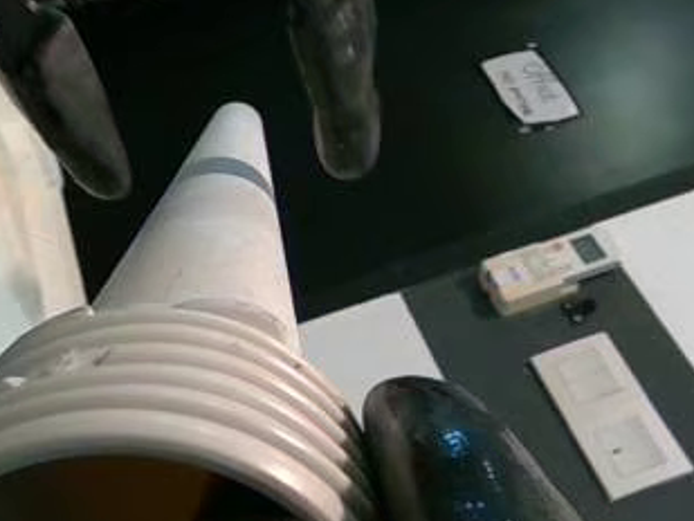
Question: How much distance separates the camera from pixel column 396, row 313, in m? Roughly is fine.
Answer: Roughly 0.90 meters from the viewpoint.

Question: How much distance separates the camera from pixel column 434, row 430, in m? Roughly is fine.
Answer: Roughly 0.08 meters from the viewpoint.

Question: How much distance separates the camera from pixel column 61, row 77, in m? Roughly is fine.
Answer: Roughly 0.28 meters from the viewpoint.

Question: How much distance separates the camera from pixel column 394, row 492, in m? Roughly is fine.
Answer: Roughly 0.07 meters from the viewpoint.

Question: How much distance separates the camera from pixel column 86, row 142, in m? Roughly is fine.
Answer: Roughly 0.29 meters from the viewpoint.

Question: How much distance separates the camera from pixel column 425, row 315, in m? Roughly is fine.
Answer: Roughly 0.89 meters from the viewpoint.

